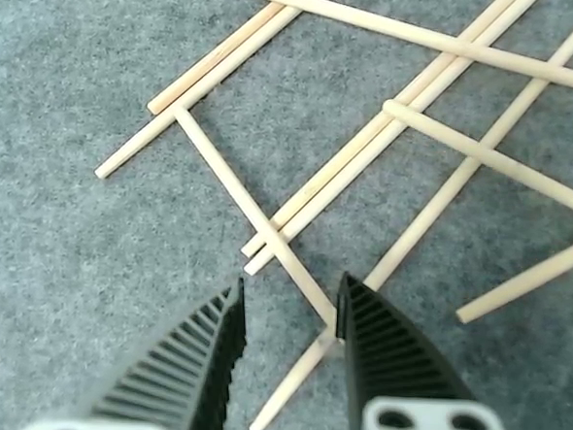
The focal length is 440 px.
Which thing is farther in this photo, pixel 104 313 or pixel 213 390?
pixel 104 313

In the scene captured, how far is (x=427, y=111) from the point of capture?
17.2 cm

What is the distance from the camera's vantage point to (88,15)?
202 millimetres

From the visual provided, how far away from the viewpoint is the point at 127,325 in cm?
16.7

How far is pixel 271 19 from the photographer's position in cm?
18.7

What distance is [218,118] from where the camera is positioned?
182 mm

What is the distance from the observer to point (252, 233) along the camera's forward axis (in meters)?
0.168

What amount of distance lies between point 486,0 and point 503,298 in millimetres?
119

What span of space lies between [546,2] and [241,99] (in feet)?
0.421

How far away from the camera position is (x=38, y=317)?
17.2 cm

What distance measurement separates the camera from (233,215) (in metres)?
0.171

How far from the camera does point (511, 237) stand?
15.5 centimetres

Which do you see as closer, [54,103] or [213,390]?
[213,390]

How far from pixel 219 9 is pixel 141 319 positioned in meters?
0.135

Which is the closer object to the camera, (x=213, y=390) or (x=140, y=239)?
(x=213, y=390)

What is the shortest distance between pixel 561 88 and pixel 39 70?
218 millimetres

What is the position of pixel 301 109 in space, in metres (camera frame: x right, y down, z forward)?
(0.006, -0.043, 0.178)

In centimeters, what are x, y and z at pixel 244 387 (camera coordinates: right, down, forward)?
(-1.5, 6.1, 15.6)

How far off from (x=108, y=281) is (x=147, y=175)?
1.77 inches

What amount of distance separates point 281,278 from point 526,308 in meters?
0.085

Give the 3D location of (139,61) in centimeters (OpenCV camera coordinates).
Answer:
(-6.4, -6.7, 19.3)
